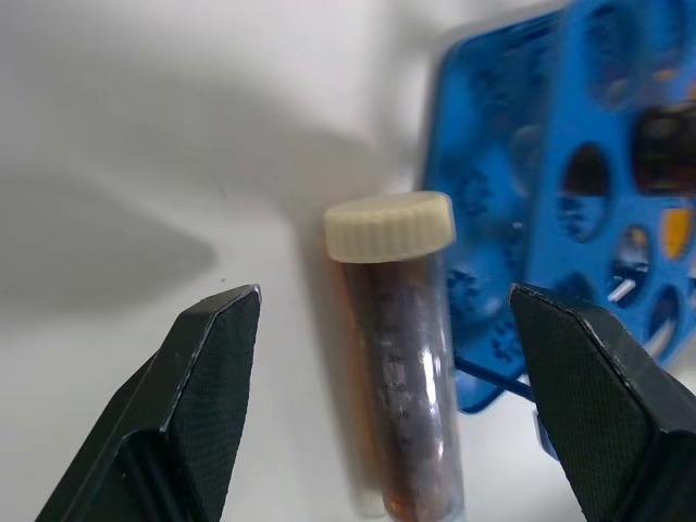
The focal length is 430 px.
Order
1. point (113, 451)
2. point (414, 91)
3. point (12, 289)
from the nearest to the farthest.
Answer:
point (113, 451) < point (12, 289) < point (414, 91)

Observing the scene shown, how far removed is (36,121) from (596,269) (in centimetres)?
15.3

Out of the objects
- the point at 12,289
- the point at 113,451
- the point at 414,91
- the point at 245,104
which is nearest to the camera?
the point at 113,451

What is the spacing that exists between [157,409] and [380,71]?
115 millimetres

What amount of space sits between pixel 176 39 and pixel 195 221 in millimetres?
43

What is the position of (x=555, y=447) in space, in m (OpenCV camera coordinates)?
(0.040, 0.036, 0.083)

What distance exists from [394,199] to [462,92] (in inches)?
1.95

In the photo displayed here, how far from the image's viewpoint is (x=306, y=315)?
132mm

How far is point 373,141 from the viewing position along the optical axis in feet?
0.446

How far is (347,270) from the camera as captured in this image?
0.415 ft

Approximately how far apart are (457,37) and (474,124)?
31mm

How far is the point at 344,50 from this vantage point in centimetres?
12.5

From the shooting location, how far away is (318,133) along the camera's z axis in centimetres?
12.4

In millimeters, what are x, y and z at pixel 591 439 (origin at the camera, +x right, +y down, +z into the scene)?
(40, 29, 71)

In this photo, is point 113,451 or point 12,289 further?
point 12,289

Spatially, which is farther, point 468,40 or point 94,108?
point 468,40

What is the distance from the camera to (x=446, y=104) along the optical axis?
14.6 centimetres

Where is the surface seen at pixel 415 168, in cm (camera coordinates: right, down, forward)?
(2.3, -3.3, 14.8)

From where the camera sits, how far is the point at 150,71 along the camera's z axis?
0.097 meters

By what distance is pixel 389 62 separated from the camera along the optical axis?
0.442 ft

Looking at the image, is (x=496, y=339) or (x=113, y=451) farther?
(x=496, y=339)

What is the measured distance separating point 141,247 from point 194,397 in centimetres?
5.1

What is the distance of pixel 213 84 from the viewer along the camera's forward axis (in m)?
0.106
